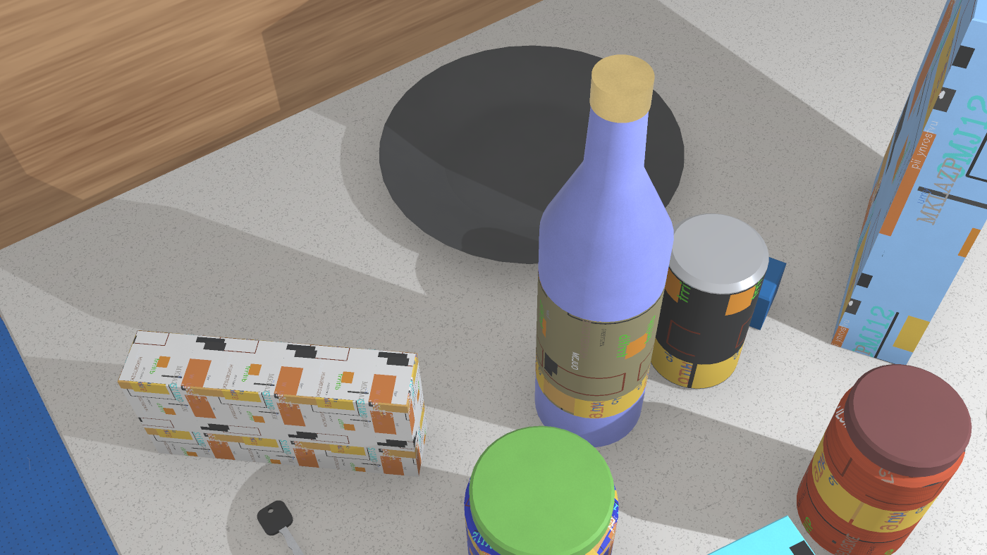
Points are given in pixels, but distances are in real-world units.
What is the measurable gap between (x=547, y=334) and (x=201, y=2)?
0.414 meters

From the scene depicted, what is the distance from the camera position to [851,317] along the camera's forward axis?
0.722 m

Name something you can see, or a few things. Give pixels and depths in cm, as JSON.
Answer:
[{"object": "jar", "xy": [883, 460], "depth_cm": 55.9}, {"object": "can", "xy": [708, 299], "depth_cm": 64.5}]

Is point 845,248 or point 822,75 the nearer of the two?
point 845,248

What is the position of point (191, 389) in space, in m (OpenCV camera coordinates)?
(-0.186, 0.069, 0.632)

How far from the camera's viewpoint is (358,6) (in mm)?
917

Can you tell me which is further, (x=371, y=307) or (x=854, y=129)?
(x=854, y=129)

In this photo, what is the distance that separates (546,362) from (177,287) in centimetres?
31.7

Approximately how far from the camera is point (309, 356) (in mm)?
643

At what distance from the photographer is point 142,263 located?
0.812m

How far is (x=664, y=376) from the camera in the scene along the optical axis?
73.2 cm

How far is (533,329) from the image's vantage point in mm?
767

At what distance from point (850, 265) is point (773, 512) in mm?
226

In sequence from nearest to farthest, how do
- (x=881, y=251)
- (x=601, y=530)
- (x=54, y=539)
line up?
(x=601, y=530)
(x=881, y=251)
(x=54, y=539)

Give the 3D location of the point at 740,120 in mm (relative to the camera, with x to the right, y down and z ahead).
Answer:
(216, -138, 899)

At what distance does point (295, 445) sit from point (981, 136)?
45.6 cm

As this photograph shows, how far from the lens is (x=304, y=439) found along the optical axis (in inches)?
26.31

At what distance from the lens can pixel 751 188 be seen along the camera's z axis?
2.788ft
